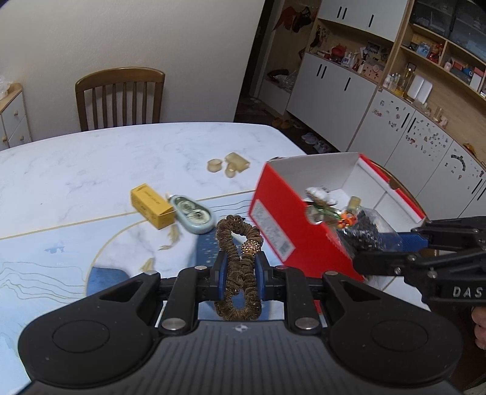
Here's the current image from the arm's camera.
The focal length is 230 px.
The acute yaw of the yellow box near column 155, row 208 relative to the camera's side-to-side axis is 34 deg.
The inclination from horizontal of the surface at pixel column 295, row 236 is 90 deg.
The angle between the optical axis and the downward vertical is 49 deg.
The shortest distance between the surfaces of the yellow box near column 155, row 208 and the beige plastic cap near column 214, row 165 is 14.6 centimeters.
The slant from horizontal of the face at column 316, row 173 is 87 deg.
